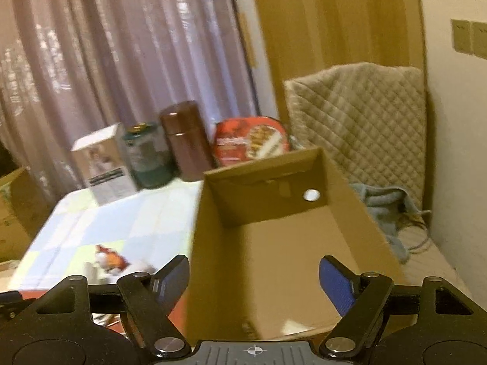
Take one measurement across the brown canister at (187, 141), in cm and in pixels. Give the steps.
Physical span ≈ 9.8 cm
Opposite edges: (170, 147), (206, 136)
Span in pixels = √((206 − 170)² + (147 − 136)²) = 38 px
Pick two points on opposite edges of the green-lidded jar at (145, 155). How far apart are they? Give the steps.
Physical span ≈ 11.4 cm
Opposite edges: (129, 161), (169, 148)
Span in pixels = √((169 − 129)² + (161 − 148)²) = 42 px
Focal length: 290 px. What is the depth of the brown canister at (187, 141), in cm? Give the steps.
Depth = focal length × physical span ÷ span in pixels = 290 × 9.8 ÷ 38 = 74.8 cm
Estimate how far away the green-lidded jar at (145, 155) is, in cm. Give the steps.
Depth = focal length × physical span ÷ span in pixels = 290 × 11.4 ÷ 42 = 78.7 cm
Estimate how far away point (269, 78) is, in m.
0.798
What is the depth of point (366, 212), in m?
0.331
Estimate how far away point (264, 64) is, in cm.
82.7
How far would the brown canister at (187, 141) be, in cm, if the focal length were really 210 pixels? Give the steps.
Depth = focal length × physical span ÷ span in pixels = 210 × 9.8 ÷ 38 = 54.2 cm
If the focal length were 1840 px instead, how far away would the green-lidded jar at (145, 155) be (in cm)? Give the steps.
Depth = focal length × physical span ÷ span in pixels = 1840 × 11.4 ÷ 42 = 499.4 cm
